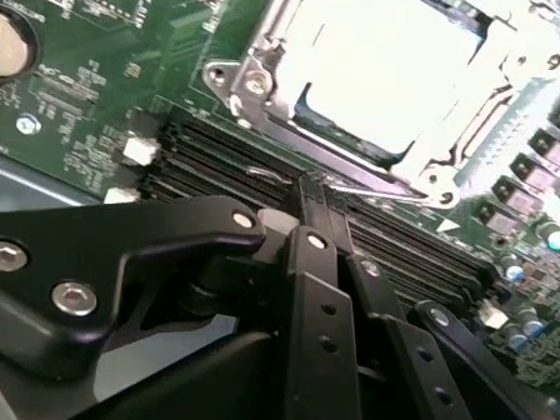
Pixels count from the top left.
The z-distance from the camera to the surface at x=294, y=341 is 3 inches.
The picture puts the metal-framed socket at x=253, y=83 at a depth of 6 inches.
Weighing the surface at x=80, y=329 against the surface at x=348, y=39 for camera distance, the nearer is the surface at x=80, y=329.
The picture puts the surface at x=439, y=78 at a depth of 6 inches.
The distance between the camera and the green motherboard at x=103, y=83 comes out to 7 inches.
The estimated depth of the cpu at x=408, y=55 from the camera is 6 inches.
